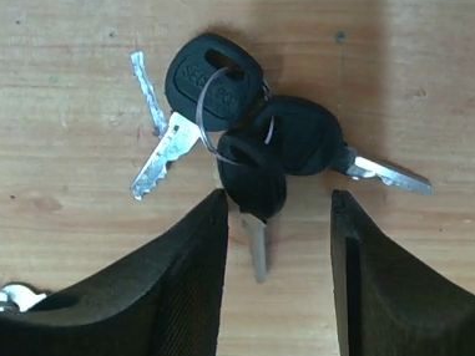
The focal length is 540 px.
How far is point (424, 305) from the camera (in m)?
0.073
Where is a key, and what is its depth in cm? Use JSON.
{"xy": [254, 178], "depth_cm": 14.2}
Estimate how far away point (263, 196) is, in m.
0.145
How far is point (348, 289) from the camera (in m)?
0.085
